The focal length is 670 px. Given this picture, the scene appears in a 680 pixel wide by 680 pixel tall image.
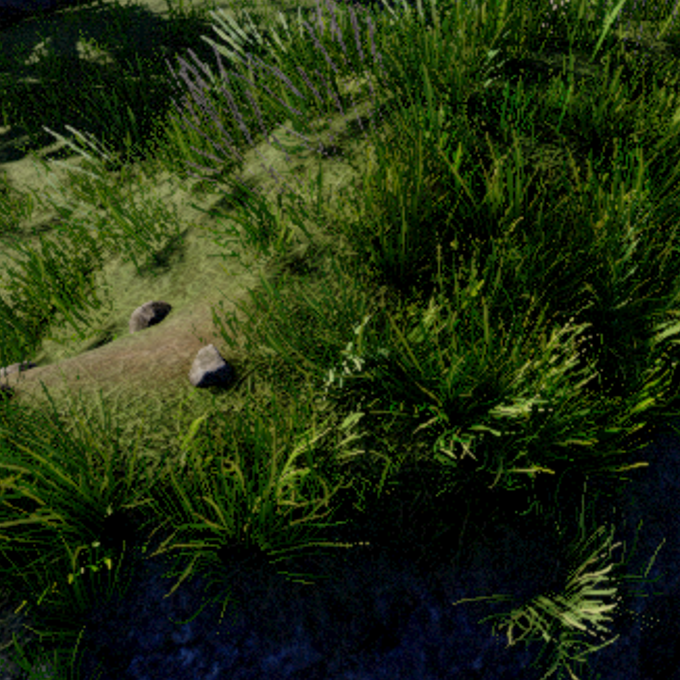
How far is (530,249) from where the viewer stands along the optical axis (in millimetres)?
4145

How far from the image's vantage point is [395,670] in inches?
143

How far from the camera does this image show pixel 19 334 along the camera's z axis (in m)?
6.45

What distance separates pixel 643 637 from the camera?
154 inches

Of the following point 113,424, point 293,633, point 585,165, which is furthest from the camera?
point 585,165

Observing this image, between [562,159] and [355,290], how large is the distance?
1855mm

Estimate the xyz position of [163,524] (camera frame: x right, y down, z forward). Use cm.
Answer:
(-84, 92, 344)

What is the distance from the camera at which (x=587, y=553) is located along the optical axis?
12.3ft

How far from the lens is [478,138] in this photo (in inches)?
197

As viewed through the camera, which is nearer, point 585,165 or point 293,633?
point 293,633

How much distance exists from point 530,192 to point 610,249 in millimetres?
783

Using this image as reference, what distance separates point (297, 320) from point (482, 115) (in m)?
2.23

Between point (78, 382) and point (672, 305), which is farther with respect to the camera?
point (78, 382)

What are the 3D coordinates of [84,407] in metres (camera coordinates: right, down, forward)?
(-1.30, 0.36, 3.73)

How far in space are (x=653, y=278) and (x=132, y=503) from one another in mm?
3369

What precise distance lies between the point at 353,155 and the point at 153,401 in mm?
2238

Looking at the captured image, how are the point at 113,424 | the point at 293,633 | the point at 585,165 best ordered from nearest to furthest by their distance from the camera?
the point at 293,633, the point at 113,424, the point at 585,165

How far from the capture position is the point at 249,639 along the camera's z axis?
350cm

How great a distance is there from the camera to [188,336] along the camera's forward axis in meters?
4.62

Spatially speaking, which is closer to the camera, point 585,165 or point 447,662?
point 447,662

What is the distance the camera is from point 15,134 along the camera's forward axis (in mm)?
11726

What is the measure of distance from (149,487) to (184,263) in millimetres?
2570

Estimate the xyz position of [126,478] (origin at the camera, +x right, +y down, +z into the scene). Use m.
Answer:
(-1.05, 0.71, 3.57)
